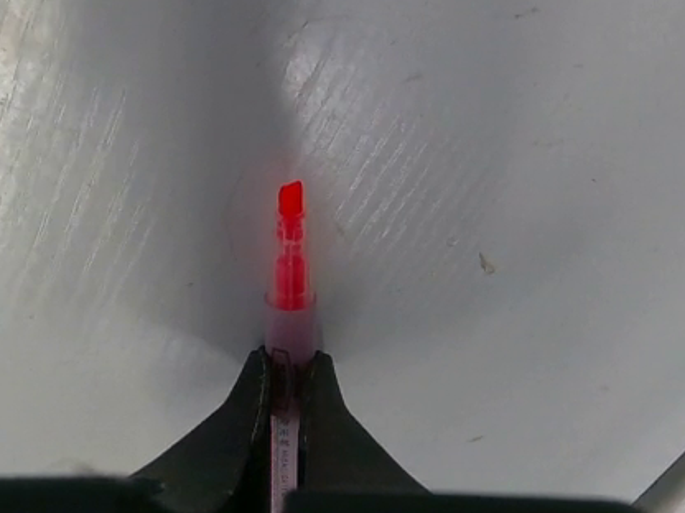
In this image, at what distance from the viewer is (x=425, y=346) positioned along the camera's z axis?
0.16 metres

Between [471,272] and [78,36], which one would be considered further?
[471,272]

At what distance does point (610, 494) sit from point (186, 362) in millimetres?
149

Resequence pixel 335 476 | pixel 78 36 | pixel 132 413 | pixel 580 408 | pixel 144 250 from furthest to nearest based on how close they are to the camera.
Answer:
1. pixel 580 408
2. pixel 132 413
3. pixel 144 250
4. pixel 78 36
5. pixel 335 476

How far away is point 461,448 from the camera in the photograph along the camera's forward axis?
180 mm

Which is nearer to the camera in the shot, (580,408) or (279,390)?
(279,390)

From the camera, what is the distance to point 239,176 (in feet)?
0.41

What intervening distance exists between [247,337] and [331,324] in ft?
0.06

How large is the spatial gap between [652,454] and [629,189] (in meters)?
0.10

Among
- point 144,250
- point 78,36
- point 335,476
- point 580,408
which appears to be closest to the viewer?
point 335,476

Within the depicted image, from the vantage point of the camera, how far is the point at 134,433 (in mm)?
150

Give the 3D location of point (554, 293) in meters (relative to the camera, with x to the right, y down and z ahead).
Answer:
(0.051, 0.009, 0.158)

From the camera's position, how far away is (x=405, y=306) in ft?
0.49

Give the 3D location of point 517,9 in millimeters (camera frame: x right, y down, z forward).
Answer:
(32, -45, 120)

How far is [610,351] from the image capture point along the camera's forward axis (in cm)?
17.3

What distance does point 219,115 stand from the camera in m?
0.12

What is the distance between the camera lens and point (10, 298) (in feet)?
0.41

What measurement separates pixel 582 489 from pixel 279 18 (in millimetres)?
171

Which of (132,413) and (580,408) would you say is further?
(580,408)

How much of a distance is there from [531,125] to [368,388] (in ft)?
0.24

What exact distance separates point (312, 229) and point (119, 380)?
5.6 centimetres

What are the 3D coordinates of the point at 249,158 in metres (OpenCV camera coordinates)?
(-0.018, -0.018, 0.123)

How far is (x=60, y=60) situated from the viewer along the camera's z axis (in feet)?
0.35
